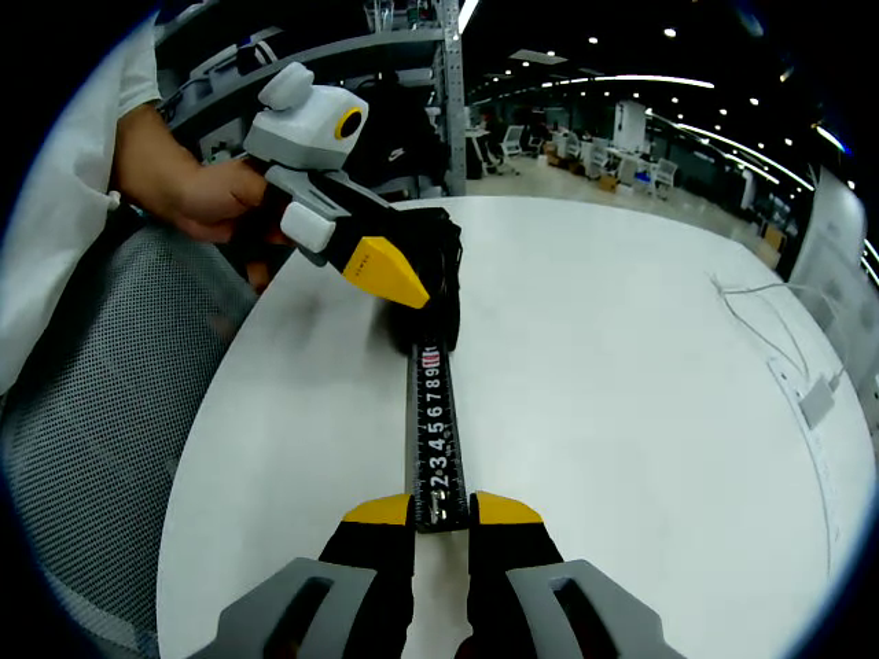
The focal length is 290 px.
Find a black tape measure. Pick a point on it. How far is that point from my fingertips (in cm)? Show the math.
Where the fingertips would meet: at (451, 482), depth ≈ 12.5 cm
Black tape measure: at (437, 477), depth ≈ 11.5 cm
Ahead = object depth - fingertip depth = 11.5 - 12.5 = -1.0 cm
Right of the fingertips ≈ -0.6 cm
Down from the fingertips ≈ -0.8 cm
Straight-line distance = √(ahead² + right² + down²) = √((-1.0)² + (-0.6)² + (-0.8)²) = 1.4 cm
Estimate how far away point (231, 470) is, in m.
0.13
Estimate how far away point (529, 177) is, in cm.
296.2
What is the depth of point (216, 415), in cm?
16.1
